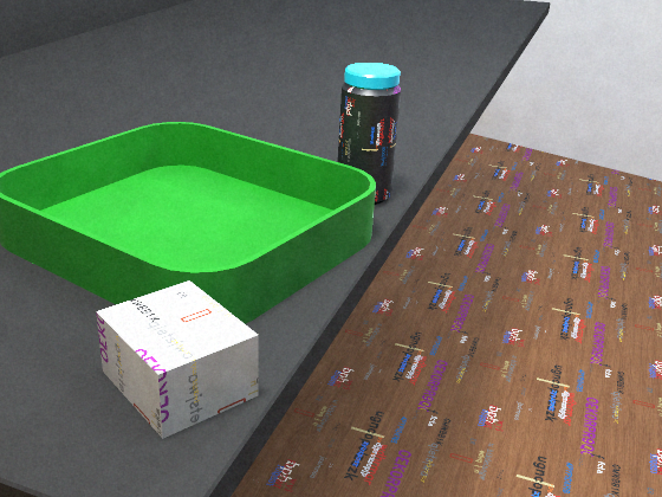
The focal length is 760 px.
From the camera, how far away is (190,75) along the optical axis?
1.286m

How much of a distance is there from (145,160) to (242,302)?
1.146ft

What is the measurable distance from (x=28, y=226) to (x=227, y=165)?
0.891 feet

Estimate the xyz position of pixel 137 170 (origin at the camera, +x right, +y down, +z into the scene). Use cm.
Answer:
(-22.6, -9.0, 87.2)

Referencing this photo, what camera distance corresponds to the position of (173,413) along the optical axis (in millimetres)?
480

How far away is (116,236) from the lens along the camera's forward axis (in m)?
0.729

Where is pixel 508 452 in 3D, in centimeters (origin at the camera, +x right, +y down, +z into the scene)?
(41.5, 47.8, 179.6)

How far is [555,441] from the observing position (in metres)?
1.839

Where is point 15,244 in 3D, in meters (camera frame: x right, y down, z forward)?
(-0.291, -0.004, 0.685)

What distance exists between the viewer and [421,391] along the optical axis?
1.985 metres

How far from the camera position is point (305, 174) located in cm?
81.2

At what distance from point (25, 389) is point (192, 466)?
145 millimetres

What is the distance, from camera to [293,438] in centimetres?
179.5

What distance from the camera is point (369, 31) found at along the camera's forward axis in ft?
5.467

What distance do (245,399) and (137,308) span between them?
0.323ft

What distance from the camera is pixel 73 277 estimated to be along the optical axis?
0.647m
